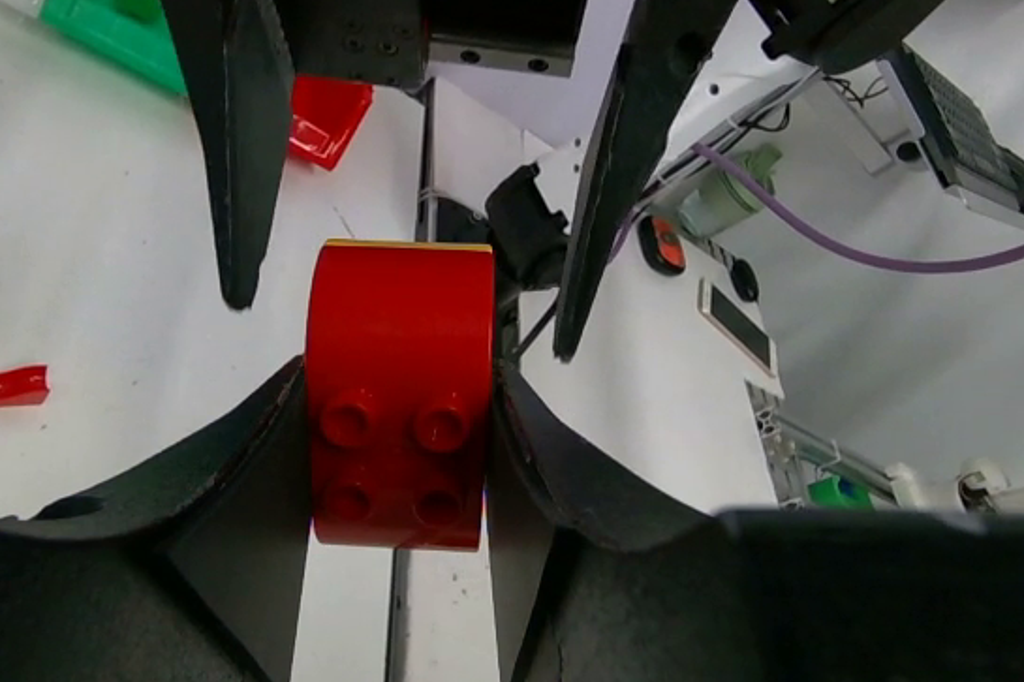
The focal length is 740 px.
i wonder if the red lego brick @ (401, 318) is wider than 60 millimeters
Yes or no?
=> no
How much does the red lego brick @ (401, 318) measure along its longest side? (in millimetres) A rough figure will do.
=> 56 millimeters
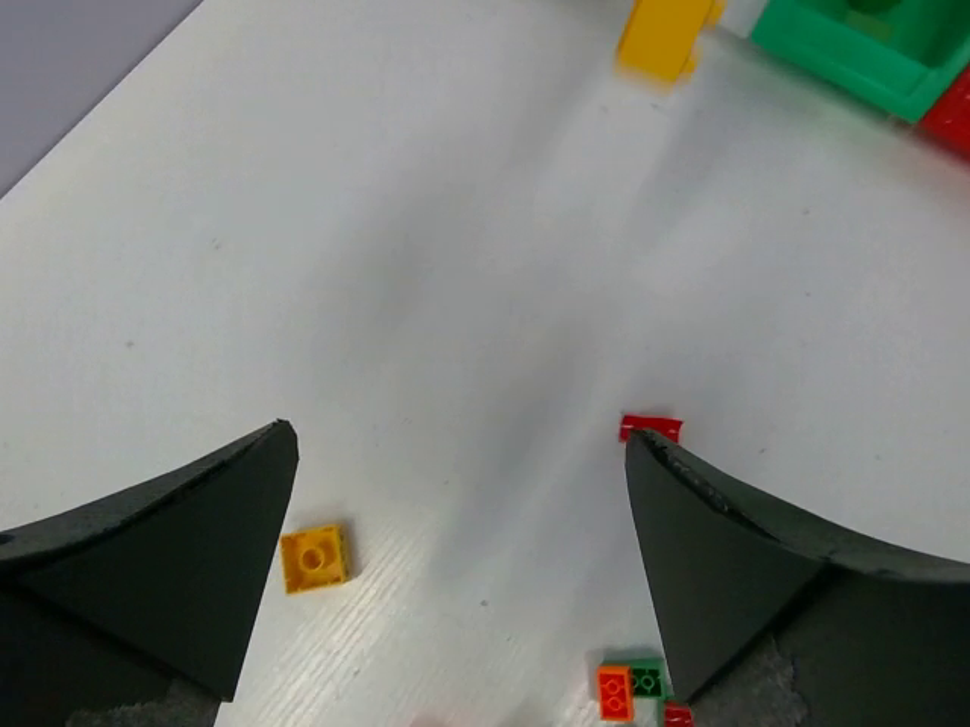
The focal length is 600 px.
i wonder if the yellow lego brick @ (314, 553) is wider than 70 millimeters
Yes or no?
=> no
